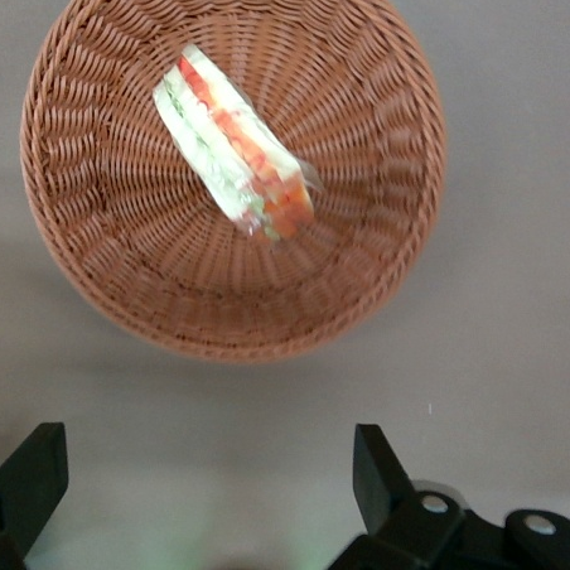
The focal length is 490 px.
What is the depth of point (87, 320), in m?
0.448
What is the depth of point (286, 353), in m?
0.380
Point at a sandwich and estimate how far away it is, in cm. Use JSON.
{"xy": [235, 140], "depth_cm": 27.5}
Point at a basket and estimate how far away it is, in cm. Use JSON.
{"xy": [97, 269], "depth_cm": 37.9}
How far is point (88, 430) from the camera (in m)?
0.495
